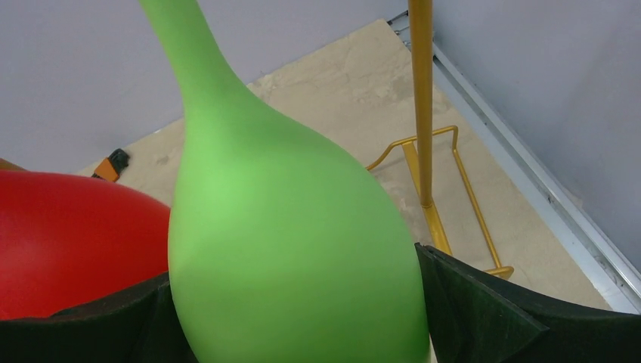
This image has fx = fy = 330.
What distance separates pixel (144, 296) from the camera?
8.1 cm

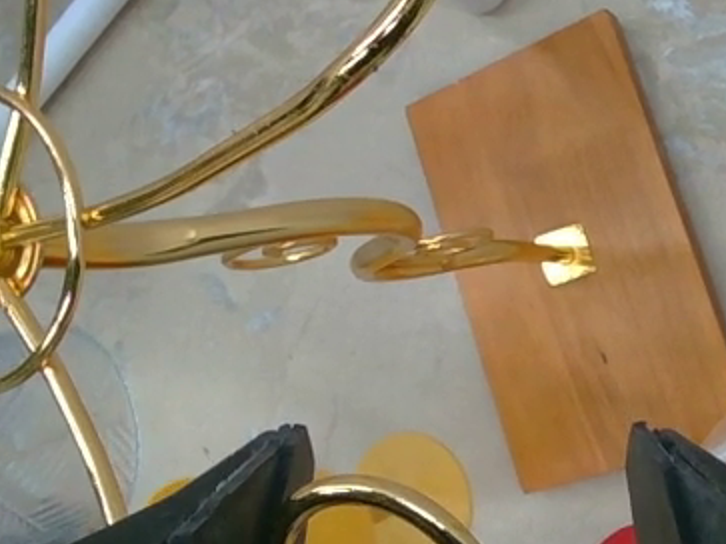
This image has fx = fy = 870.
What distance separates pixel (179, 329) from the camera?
57.4 cm

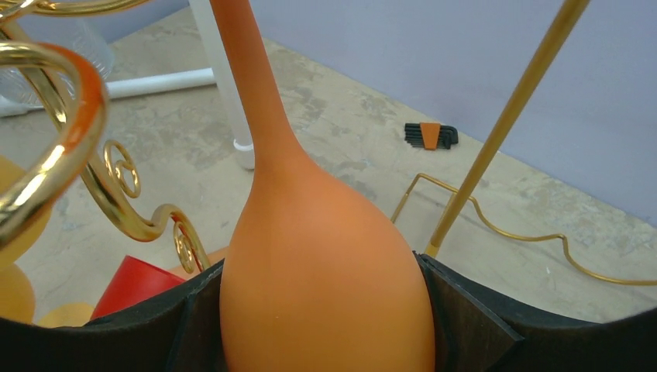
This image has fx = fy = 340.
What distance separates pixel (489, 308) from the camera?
7.9 cm

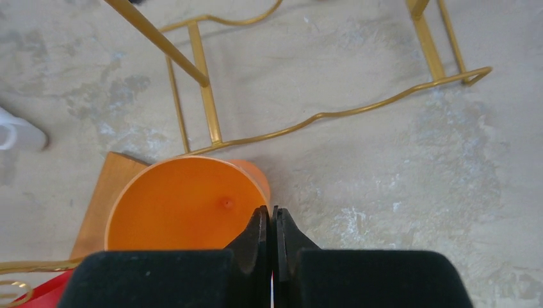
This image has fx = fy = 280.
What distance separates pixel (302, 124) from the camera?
31.7 cm

